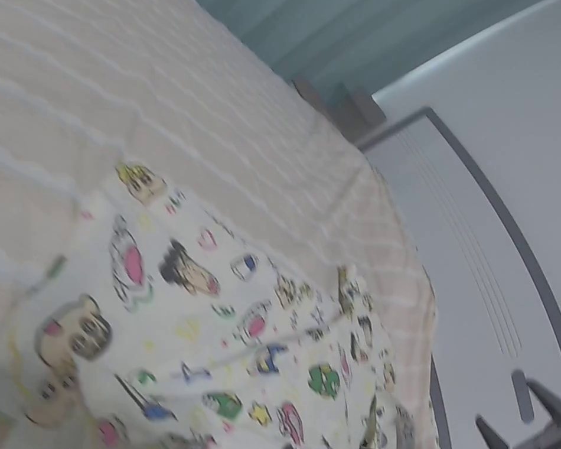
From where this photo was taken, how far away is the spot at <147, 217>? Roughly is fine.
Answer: Relative to the camera, the spot at <147, 217> sits at a depth of 24 cm.
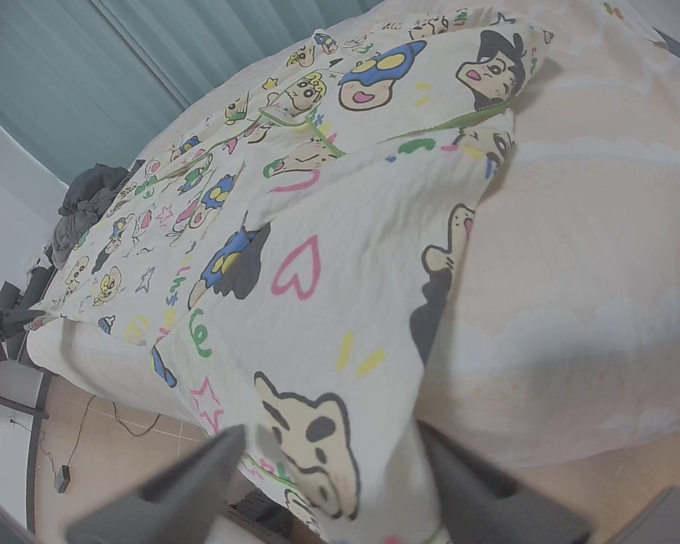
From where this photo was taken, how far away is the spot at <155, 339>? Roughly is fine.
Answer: Relative to the camera, the spot at <155, 339> sits at a depth of 12 cm.
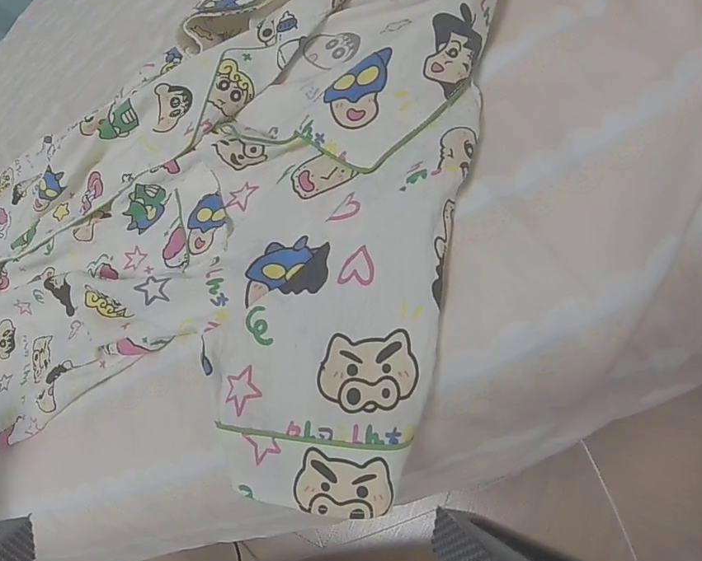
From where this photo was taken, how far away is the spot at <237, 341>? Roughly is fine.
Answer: Relative to the camera, the spot at <237, 341> sits at a depth of 24 cm.
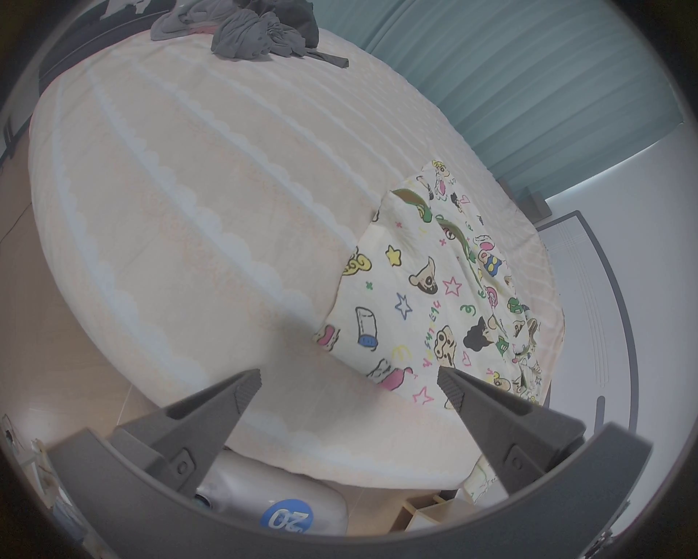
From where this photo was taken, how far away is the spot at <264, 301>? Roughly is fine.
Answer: Relative to the camera, the spot at <264, 301> sits at a depth of 12 cm.
